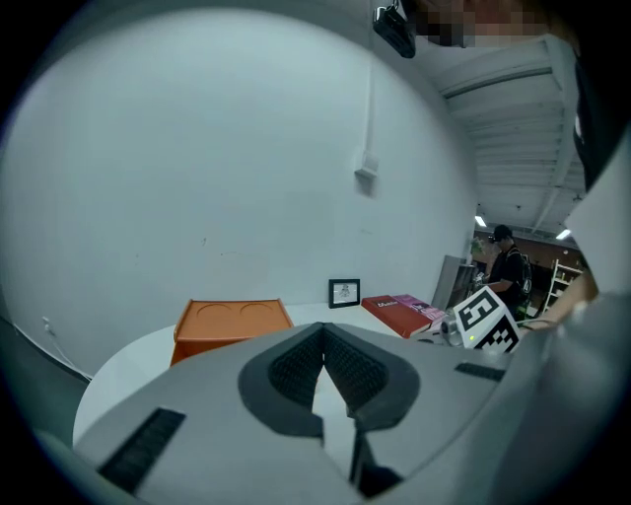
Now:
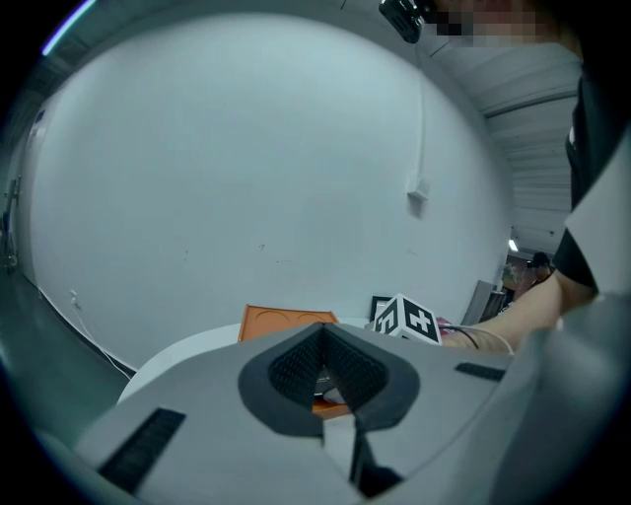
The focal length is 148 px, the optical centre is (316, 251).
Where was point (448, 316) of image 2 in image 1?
[416, 293]
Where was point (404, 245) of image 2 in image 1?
[356, 225]
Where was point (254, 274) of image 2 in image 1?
[201, 270]
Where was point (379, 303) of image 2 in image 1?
[336, 286]
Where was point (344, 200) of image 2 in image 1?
[284, 184]
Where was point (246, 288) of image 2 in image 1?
[196, 285]
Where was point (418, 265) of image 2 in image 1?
[374, 245]
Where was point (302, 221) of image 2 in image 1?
[241, 210]
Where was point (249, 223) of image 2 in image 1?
[189, 218]
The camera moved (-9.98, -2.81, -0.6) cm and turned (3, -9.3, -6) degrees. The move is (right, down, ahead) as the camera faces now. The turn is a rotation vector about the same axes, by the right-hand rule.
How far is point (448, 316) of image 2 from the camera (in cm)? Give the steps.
Match in image 1: (416, 293)
Lens distortion: too large to triangulate
Depth: about 76.8 cm
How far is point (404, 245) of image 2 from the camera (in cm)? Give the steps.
Match in image 1: (356, 225)
Lens distortion: too large to triangulate
Depth: about 56.3 cm
